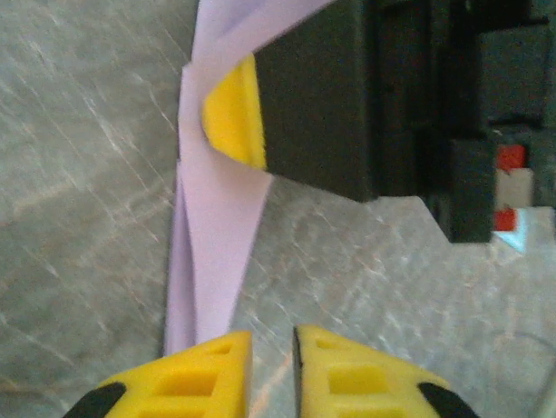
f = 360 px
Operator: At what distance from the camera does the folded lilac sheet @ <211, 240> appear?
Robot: 13.4 centimeters.
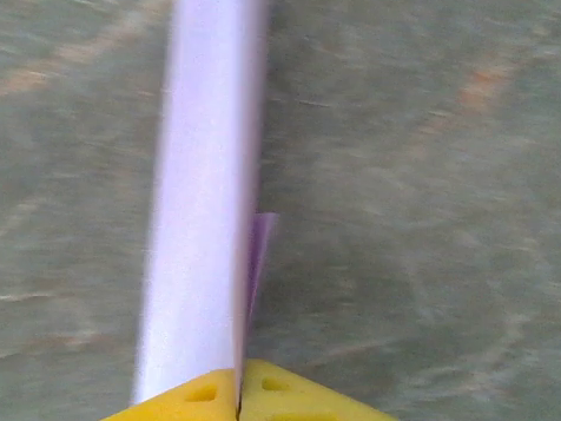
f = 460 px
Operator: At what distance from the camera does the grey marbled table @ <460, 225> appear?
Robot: 14.8 centimeters.
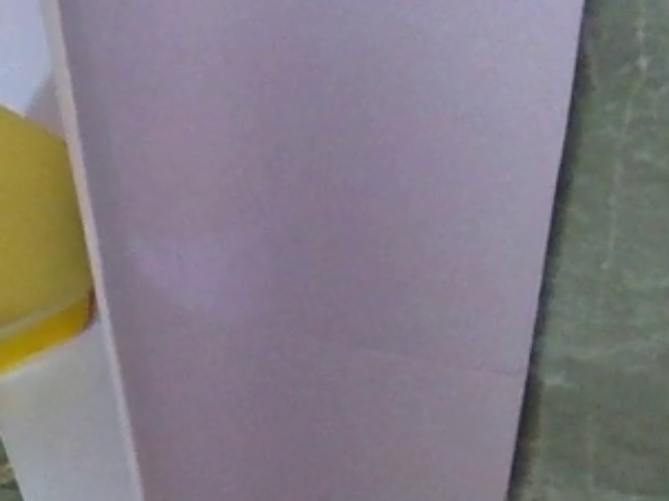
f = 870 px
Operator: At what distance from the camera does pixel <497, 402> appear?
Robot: 8.9 centimeters.
